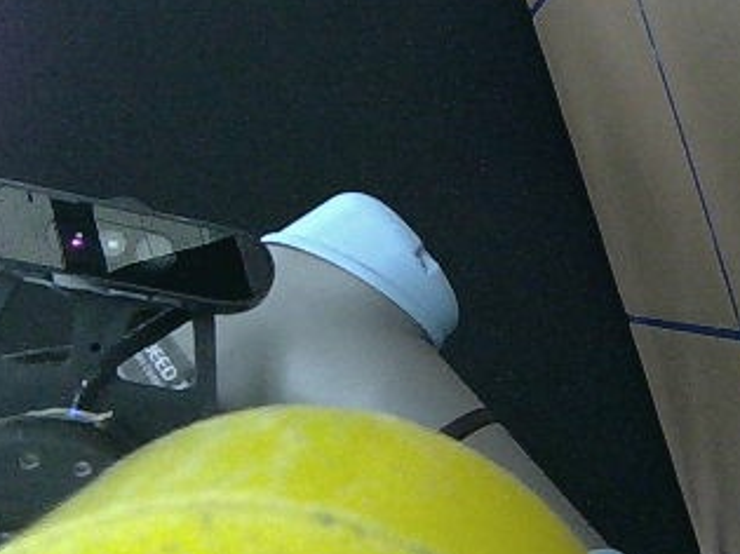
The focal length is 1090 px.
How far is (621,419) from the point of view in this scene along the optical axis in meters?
1.315

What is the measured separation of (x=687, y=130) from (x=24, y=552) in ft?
2.865

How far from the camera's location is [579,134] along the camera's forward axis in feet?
4.190

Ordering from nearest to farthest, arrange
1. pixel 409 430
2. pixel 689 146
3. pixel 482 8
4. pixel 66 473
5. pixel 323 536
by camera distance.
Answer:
pixel 323 536 < pixel 409 430 < pixel 66 473 < pixel 689 146 < pixel 482 8

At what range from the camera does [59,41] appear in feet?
4.335

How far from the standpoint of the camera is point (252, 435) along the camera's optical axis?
11.9 cm

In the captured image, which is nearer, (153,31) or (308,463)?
(308,463)

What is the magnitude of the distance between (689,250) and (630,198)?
15.5 cm

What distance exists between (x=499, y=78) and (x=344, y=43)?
192mm

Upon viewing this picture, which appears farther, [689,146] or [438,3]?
[438,3]

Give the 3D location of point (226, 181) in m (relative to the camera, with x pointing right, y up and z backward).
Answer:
(-0.168, 0.113, -1.321)

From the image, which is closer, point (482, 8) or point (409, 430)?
point (409, 430)

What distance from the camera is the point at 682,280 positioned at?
1.060 metres

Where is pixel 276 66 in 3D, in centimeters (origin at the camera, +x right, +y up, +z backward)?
(-11.1, 25.2, -132.1)

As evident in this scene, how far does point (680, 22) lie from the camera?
0.850 meters

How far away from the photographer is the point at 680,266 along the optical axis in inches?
41.10

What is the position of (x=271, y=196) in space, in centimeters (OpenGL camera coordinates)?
(-11.6, 9.7, -132.0)

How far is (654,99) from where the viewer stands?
96.9 centimetres

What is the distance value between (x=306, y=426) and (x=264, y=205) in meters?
1.210

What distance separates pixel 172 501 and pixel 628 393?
4.136 feet

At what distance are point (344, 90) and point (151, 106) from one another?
8.87 inches

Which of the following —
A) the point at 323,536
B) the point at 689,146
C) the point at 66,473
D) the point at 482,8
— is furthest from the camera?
the point at 482,8

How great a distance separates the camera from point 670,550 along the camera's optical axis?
1317mm
